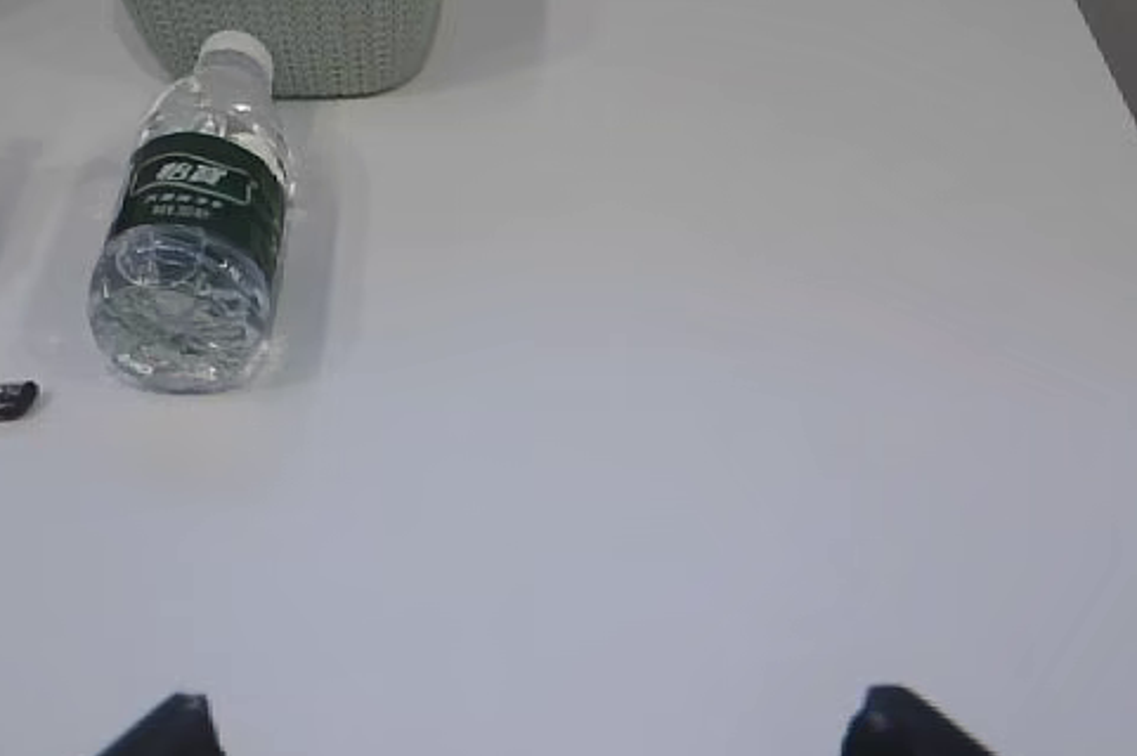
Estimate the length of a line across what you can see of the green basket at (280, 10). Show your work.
Real span ≈ 13.4 cm
Opposite edges: (135, 29), (436, 29)
Span in the image = 436 - 135 = 301 px
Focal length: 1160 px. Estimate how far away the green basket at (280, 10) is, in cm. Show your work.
Depth = focal length · real span / span in the image = 1160 · 13.4 / 301 = 51.6 cm
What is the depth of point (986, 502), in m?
0.409
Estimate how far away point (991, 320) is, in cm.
46.7
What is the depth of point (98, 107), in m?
0.542
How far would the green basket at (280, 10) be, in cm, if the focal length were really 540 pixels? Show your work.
Depth = focal length · real span / span in the image = 540 · 13.4 / 301 = 24.0 cm
